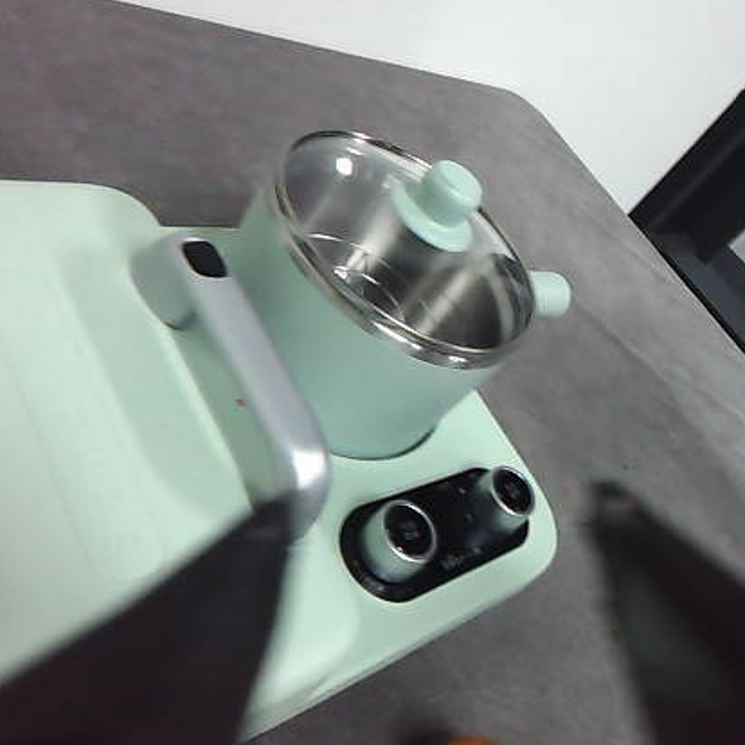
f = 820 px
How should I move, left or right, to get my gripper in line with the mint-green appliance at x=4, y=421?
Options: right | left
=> left
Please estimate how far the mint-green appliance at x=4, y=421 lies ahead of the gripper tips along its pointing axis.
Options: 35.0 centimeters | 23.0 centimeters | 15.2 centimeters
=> 15.2 centimeters
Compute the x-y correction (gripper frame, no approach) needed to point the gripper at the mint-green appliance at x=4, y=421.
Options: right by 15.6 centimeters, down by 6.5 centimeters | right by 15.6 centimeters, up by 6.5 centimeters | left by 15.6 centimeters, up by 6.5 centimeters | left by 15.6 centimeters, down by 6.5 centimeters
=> left by 15.6 centimeters, down by 6.5 centimeters
